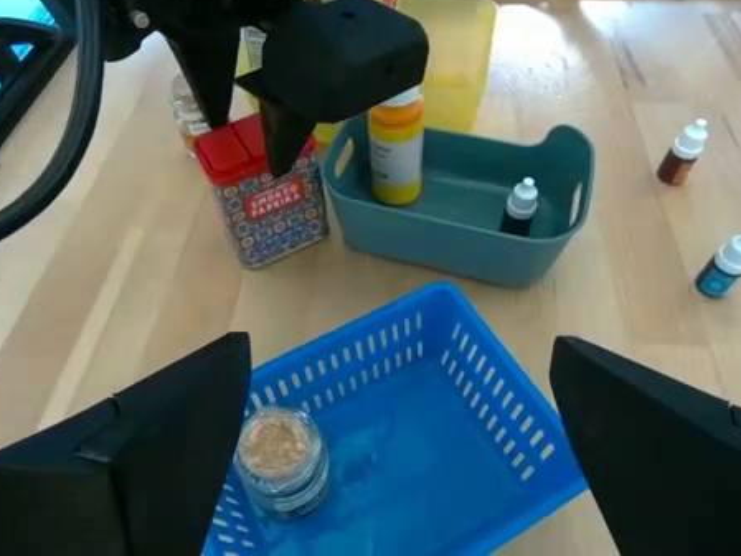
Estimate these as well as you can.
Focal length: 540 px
[request] how much do i slide the jaws over and up or down so they're lined up on the small jar at <281, 456>
A. left: 0.039 m, then up: 0.095 m
B. right: 0.039 m, then up: 0.095 m
C. right: 0.039 m, then down: 0.095 m
D. left: 0.039 m, then down: 0.095 m
[reply] D
[request] Which one is closer to the fingertips here, the yellow bottle or the teal tray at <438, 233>?
A. the yellow bottle
B. the teal tray
[reply] B
[request] if the hand moves 0.2 m straight ahead, does it still fall short of the small jar at <281, 456>
A. No
B. Yes
[reply] A
[request] Moving forward 0.2 m along where it's aimed, does the hand stay short of the blue basket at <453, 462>?
A. No
B. Yes
[reply] A
[request] Left/right offset of the blue basket with respect to the end effector?
A. right: 0.042 m
B. left: 0.042 m
[reply] A
[request] Tell me whether the blue basket is above or below the gripper axis in the wrist view, and how far.
A. down: 0.131 m
B. up: 0.131 m
[reply] A
